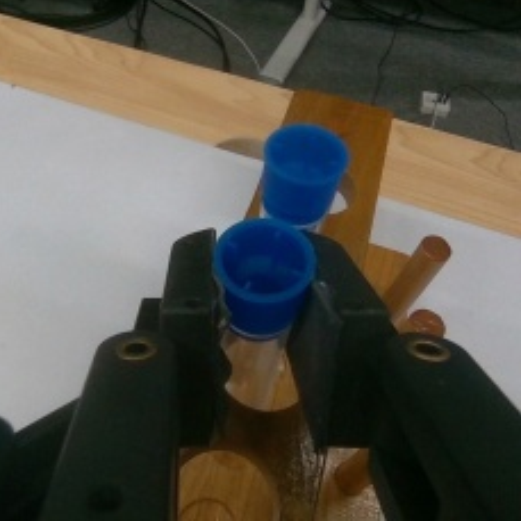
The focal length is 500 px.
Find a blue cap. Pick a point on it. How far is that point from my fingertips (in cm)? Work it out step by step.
Where the fingertips would meet: at (243, 276), depth ≈ 11.2 cm
Blue cap: at (306, 153), depth ≈ 8.0 cm
Ahead = object depth - fingertip depth = 8.0 - 11.2 = -3.2 cm
Right of the fingertips ≈ 0.8 cm
Down from the fingertips ≈ -2.2 cm
Straight-line distance = √(ahead² + right² + down²) = √((-3.2)² + 0.8² + (-2.2)²) = 4.0 cm
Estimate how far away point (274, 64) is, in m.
1.375
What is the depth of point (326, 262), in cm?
9.2
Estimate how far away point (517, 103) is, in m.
1.346
